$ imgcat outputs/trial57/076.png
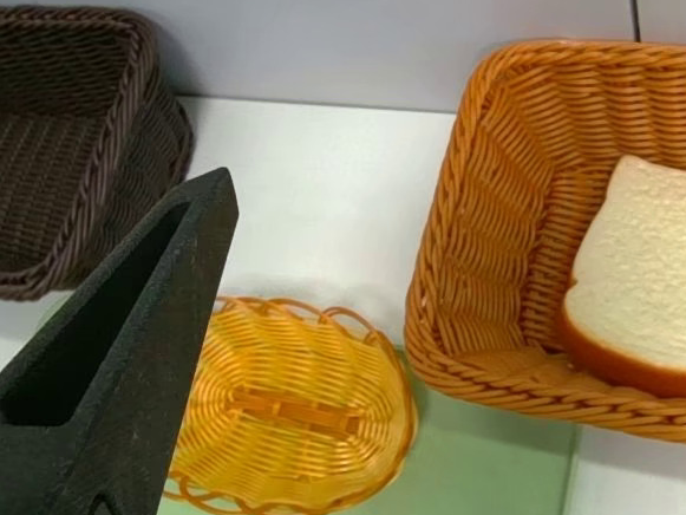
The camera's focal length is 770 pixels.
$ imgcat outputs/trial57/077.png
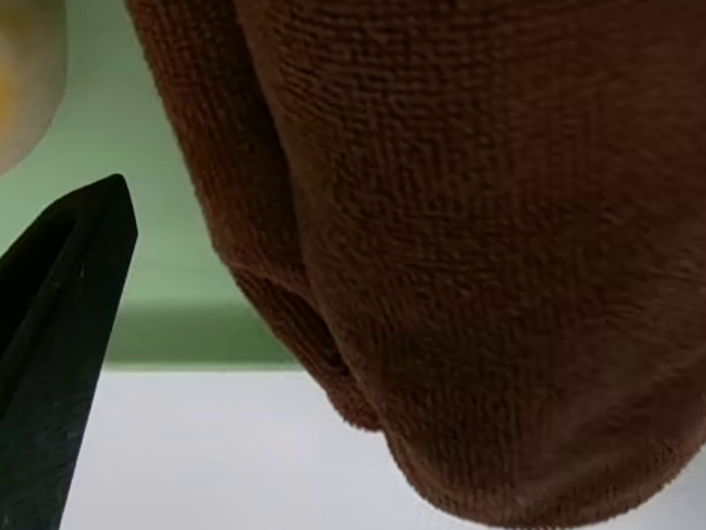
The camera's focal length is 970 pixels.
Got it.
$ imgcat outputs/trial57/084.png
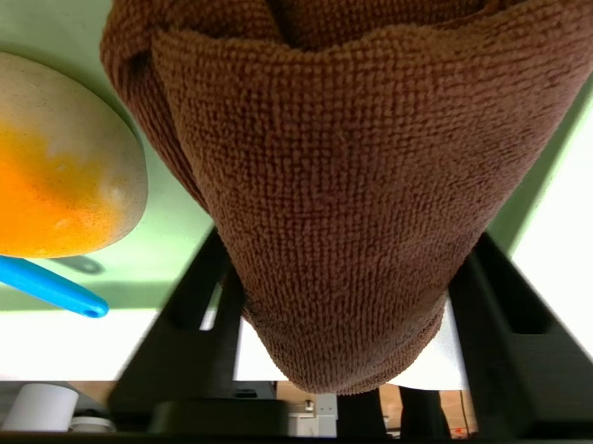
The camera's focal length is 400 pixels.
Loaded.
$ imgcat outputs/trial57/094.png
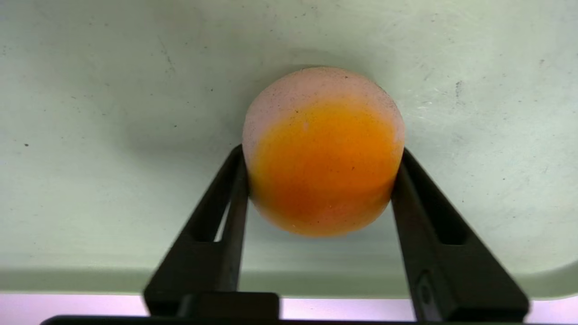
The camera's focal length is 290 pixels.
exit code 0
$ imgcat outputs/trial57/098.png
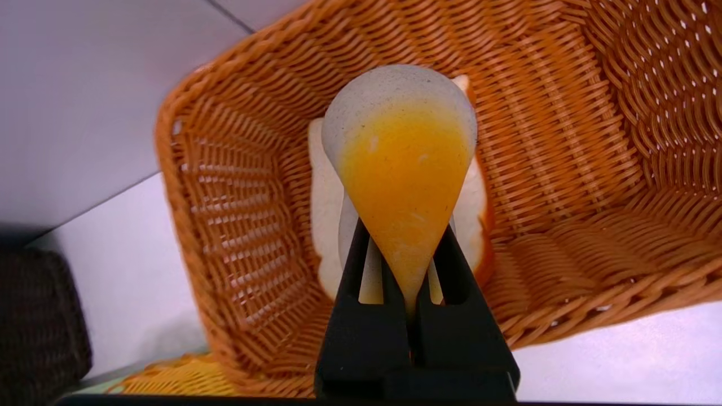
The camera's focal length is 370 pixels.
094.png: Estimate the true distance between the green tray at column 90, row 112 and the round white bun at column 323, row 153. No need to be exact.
About 0.10 m
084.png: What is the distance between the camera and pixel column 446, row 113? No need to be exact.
About 0.06 m
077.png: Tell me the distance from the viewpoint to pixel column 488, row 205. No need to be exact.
About 0.10 m
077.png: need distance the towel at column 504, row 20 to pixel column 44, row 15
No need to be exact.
About 0.08 m
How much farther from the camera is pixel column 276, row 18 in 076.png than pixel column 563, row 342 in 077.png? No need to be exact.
0.36 m
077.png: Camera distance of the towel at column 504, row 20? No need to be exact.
About 0.08 m
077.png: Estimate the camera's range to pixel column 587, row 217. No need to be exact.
About 0.10 m
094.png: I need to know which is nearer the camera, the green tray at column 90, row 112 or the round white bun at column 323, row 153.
The round white bun
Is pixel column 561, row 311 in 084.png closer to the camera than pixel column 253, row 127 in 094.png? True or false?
False
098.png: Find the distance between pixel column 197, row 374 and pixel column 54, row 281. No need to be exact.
About 0.20 m
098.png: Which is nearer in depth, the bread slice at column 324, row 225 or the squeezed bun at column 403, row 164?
The squeezed bun
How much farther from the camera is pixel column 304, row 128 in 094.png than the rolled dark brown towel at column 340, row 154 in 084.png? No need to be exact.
0.03 m
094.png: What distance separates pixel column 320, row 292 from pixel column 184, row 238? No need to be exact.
About 0.11 m
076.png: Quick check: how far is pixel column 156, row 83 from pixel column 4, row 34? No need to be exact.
About 0.14 m
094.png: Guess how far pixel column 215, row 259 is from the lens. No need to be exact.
About 0.08 m
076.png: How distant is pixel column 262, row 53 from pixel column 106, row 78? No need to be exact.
About 0.13 m
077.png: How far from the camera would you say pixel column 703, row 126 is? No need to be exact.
About 0.09 m
